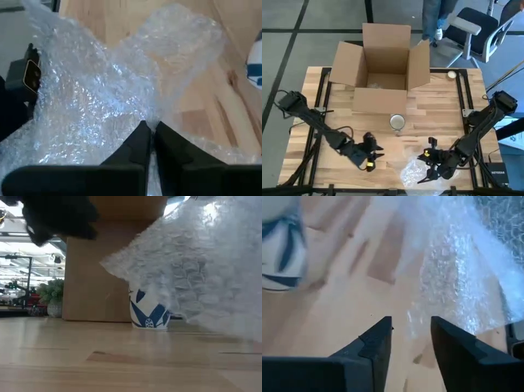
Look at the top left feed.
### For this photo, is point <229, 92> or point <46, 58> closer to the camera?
That's point <229, 92>.

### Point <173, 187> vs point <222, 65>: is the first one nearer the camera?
Yes

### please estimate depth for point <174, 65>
Approximately 259mm.

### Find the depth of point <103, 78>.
243mm, roughly.

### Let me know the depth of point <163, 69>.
About 257mm.

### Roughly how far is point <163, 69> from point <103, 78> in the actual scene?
About 87mm, straight-line.

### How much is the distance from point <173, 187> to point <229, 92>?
Approximately 204mm.

